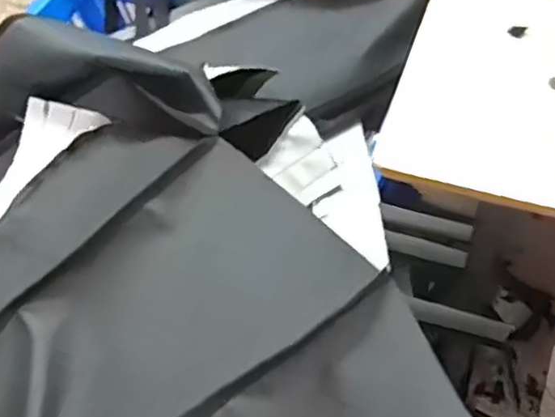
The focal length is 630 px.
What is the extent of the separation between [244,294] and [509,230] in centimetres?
75.7

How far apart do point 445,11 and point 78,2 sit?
75.8cm

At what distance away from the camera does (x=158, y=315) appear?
1.936ft

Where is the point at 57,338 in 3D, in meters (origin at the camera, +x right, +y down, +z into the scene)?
(-0.183, 0.109, 0.583)

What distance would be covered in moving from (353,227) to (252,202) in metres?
0.17

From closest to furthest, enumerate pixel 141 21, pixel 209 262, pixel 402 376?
pixel 402 376
pixel 209 262
pixel 141 21

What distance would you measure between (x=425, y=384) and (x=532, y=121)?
0.21m

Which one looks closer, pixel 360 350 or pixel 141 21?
pixel 360 350

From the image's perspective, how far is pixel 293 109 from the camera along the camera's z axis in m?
0.76

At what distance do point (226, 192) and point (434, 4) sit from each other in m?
0.26

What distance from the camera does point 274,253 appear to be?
0.59 meters

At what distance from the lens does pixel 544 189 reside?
1.457 feet

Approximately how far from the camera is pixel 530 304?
1052mm

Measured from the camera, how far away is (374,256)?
71.7 cm

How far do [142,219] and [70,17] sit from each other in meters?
0.63

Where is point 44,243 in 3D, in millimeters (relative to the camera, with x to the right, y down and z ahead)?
(-234, 34, 700)

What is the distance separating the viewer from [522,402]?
3.297 feet

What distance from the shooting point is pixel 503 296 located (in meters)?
1.08

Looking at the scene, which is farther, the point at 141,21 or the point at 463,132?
the point at 141,21

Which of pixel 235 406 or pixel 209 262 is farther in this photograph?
pixel 209 262

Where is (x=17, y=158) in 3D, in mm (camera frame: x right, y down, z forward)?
(-299, -61, 793)

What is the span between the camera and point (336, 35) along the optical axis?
0.80m

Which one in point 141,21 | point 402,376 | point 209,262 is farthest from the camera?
point 141,21
